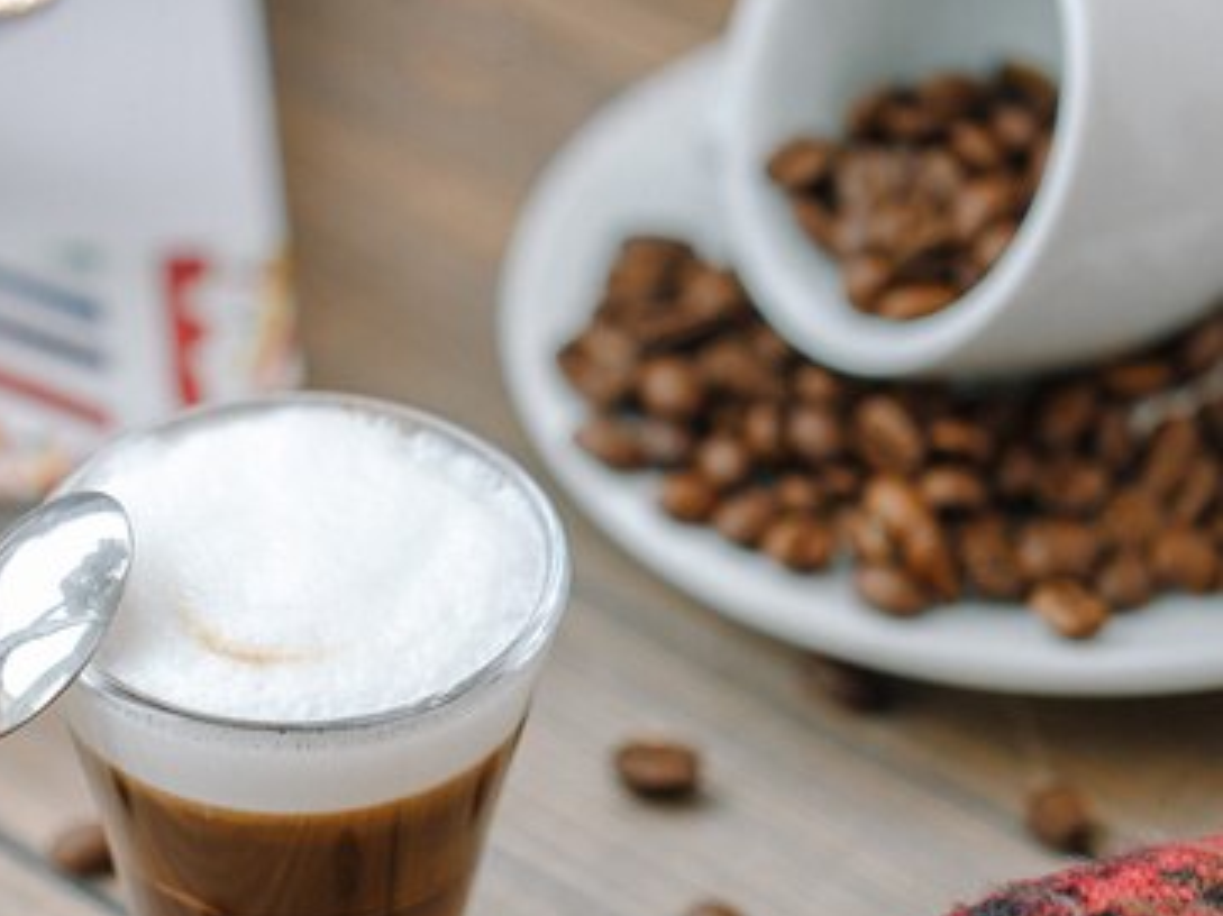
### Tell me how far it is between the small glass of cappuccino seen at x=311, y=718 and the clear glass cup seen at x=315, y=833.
20 mm

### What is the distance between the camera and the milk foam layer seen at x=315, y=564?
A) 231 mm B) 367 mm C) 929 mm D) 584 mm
D) 584 mm

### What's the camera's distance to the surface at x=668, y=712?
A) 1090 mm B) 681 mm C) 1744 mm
B) 681 mm

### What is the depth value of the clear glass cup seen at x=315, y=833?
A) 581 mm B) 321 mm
A) 581 mm

